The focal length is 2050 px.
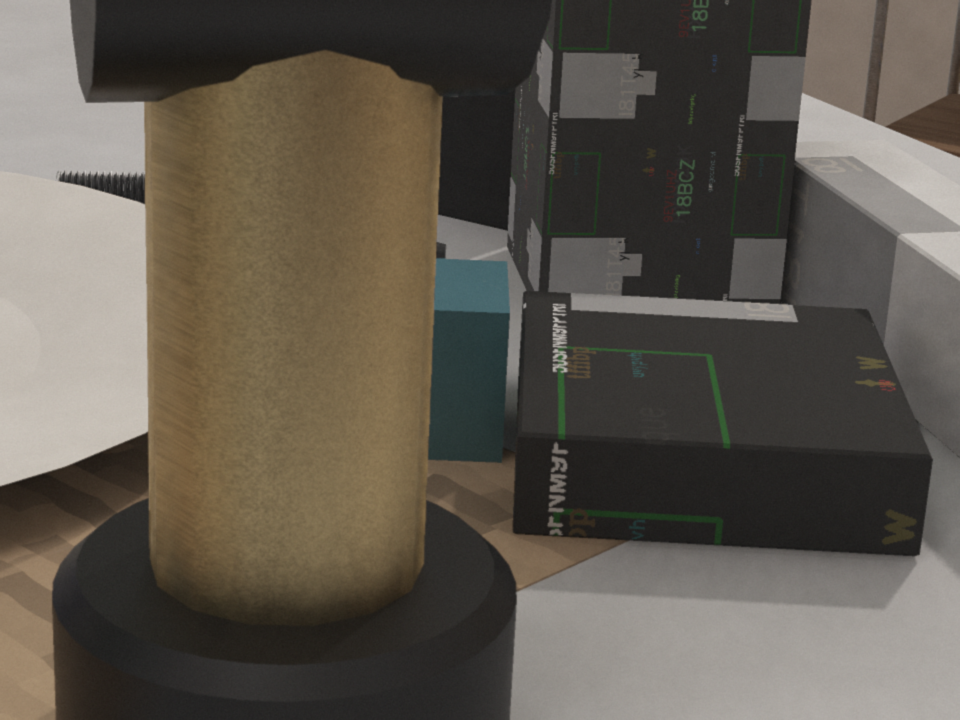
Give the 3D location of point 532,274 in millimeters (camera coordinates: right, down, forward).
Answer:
(15, -24, 572)

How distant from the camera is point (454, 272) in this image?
48.2cm

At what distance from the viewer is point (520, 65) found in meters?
0.301

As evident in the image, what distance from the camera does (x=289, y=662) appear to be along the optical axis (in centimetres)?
31.2

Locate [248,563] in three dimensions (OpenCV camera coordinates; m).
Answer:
(-0.036, 0.032, 0.318)

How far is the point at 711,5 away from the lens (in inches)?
21.22

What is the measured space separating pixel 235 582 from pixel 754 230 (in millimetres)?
277

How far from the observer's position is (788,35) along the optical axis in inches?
21.44

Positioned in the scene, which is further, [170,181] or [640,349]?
[640,349]

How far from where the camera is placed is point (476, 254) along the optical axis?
2.014 feet

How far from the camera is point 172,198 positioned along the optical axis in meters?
0.305

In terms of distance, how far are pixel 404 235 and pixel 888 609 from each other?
156 mm

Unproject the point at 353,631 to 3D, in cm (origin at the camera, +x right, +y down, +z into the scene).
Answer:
(-2.0, 4.3, 32.2)

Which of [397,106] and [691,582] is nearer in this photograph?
[397,106]

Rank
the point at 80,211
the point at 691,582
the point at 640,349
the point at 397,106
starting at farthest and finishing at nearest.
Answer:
the point at 80,211
the point at 640,349
the point at 691,582
the point at 397,106

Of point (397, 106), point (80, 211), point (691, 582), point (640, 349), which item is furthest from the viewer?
point (80, 211)

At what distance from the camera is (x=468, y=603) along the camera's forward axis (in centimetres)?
33.2

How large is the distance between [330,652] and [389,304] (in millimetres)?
54

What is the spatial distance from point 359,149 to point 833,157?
0.993 feet

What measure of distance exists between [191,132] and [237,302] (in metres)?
0.026

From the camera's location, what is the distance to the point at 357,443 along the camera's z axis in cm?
31.5

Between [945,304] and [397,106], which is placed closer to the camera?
[397,106]

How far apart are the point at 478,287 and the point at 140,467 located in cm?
8.7
